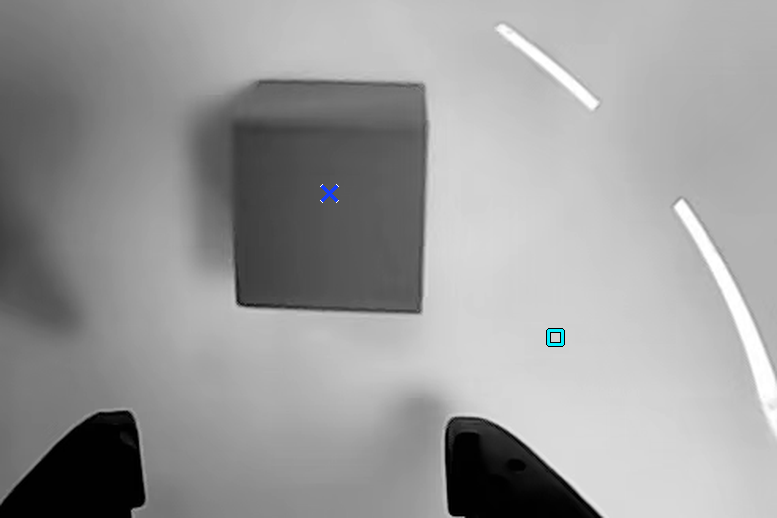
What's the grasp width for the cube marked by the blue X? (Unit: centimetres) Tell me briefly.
Looks like 2.0cm.
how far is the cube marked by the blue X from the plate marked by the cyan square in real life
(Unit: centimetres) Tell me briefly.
Somewhere around 4.2cm.
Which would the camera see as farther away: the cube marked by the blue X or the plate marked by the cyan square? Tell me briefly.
The plate is more distant.
